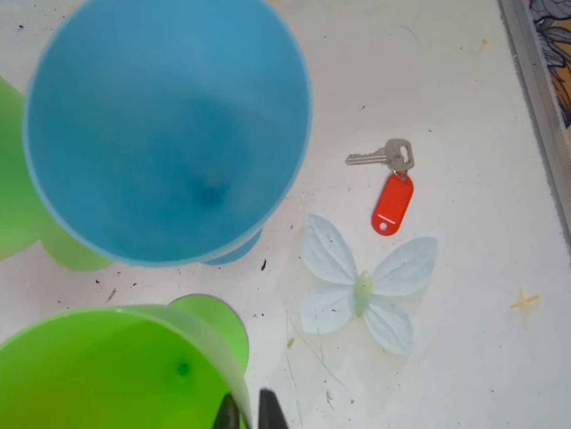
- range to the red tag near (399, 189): 10.3 inches
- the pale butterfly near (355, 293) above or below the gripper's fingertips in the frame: above
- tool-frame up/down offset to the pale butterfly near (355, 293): 2.9 inches down
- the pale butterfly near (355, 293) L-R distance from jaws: 3.1 inches to the right
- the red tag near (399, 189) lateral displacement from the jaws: 4.5 inches to the right
